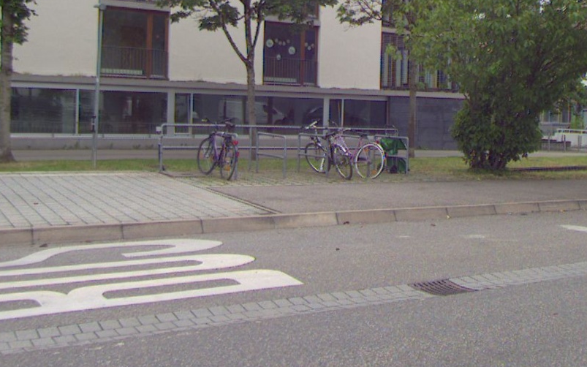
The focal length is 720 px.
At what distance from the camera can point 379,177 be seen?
1366 centimetres

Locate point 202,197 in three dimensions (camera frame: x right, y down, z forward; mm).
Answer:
(-1303, 180, 10348)

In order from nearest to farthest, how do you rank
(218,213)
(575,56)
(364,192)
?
(218,213) < (364,192) < (575,56)

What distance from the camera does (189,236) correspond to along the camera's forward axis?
27.6 ft

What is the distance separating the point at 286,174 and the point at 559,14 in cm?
604

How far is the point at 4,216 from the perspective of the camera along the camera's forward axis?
26.9 ft

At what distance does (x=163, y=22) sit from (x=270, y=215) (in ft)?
59.9

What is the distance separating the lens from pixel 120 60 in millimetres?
28279

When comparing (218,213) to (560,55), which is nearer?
(218,213)

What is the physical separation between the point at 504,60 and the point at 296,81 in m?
13.6

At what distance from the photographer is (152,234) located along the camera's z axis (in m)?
8.36

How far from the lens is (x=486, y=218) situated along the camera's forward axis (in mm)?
10582

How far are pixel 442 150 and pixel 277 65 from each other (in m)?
9.59

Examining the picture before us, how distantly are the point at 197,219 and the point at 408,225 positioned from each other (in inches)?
110

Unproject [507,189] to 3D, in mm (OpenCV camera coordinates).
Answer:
(3730, 100, 12538)

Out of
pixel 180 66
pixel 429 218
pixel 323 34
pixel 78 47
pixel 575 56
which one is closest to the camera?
pixel 429 218

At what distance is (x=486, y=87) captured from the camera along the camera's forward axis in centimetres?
1656

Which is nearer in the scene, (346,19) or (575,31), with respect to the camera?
(575,31)

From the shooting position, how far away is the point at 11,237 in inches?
308

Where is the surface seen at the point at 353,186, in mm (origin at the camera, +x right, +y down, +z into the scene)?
(1029, 33, 12297)

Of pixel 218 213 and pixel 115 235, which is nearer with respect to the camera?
pixel 115 235

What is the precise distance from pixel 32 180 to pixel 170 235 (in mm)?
4039

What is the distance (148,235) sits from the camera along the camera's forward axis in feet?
27.5
